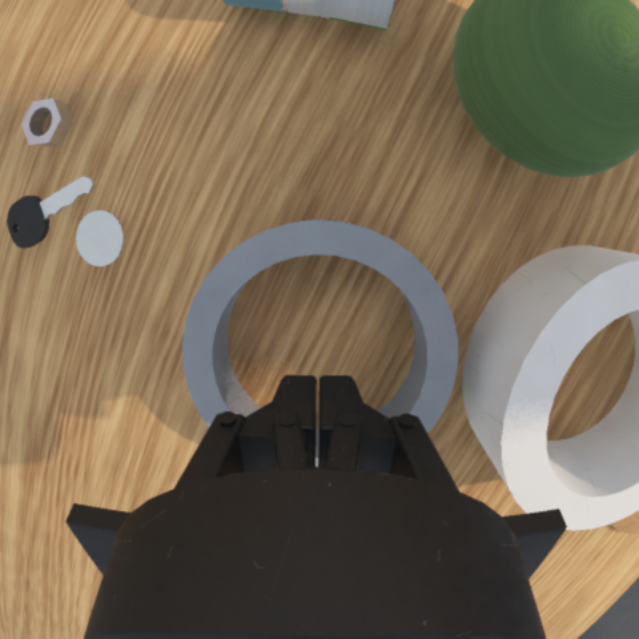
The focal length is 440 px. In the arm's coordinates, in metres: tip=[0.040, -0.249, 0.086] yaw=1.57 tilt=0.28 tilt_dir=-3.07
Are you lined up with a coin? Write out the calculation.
Coin: pixel (100, 237)
Spot straight below the gripper: (320, 353)
Error right in the picture ≈ -0.092 m
Error up in the picture ≈ 0.047 m
Picture right, in the arm's axes = (cos(yaw), sin(yaw)) = (cos(1.57), sin(1.57)) = (0.001, 1.000)
Picture up, in the arm's axes = (-sin(yaw), cos(yaw)) = (-1.000, 0.001)
Move = error right × picture right + error up × picture up = -0.092 × (0.001, 1.000) + 0.047 × (-1.000, 0.001) = (-0.047, -0.092) m
Goal = tip + move = (0.040, -0.249) + (-0.047, -0.092) = (-0.007, -0.341) m
Distance to move = √((-0.047)² + (-0.092)²) = 0.103 m
Lined up (within 0.02 m)? 0.103 ≥ 0.02, so no
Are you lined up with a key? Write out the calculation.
Key: pixel (40, 212)
Spot straight below the gripper: (320, 353)
Error right in the picture ≈ -0.122 m
Error up in the picture ≈ 0.060 m
Picture right, in the arm's axes = (cos(yaw), sin(yaw)) = (cos(1.57), sin(1.57)) = (0.001, 1.000)
Picture up, in the arm's axes = (-sin(yaw), cos(yaw)) = (-1.000, 0.001)
Move = error right × picture right + error up × picture up = -0.122 × (0.001, 1.000) + 0.060 × (-1.000, 0.001) = (-0.060, -0.122) m
Goal = tip + move = (0.040, -0.249) + (-0.060, -0.122) = (-0.020, -0.371) m
Distance to move = √((-0.060)² + (-0.122)²) = 0.136 m
Lined up (within 0.02 m)? 0.136 ≥ 0.02, so no
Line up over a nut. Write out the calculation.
Nut: pixel (37, 121)
Spot straight below the gripper: (320, 353)
Error right in the picture ≈ -0.124 m
Error up in the picture ≈ 0.101 m
Picture right, in the arm's axes = (cos(yaw), sin(yaw)) = (cos(1.57), sin(1.57)) = (0.001, 1.000)
Picture up, in the arm's axes = (-sin(yaw), cos(yaw)) = (-1.000, 0.001)
Move = error right × picture right + error up × picture up = -0.124 × (0.001, 1.000) + 0.101 × (-1.000, 0.001) = (-0.101, -0.124) m
Goal = tip + move = (0.040, -0.249) + (-0.101, -0.124) = (-0.061, -0.373) m
Distance to move = √((-0.101)² + (-0.124)²) = 0.160 m
Lined up before the move (within 0.02 m)? 0.160 ≥ 0.02, so no
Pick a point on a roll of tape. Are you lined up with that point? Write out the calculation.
Roll of tape: pixel (325, 238)
Spot straight below the gripper: (320, 353)
Error right in the picture ≈ 0.002 m
Error up in the picture ≈ 0.047 m
Picture right, in the arm's axes = (cos(yaw), sin(yaw)) = (cos(1.57), sin(1.57)) = (0.001, 1.000)
Picture up, in the arm's axes = (-sin(yaw), cos(yaw)) = (-1.000, 0.001)
Move = error right × picture right + error up × picture up = 0.002 × (0.001, 1.000) + 0.047 × (-1.000, 0.001) = (-0.047, 0.002) m
Goal = tip + move = (0.040, -0.249) + (-0.047, 0.002) = (-0.007, -0.247) m
Distance to move = √((-0.047)² + 0.002²) = 0.047 m
Lined up (within 0.02 m)? 0.047 ≥ 0.02, so no
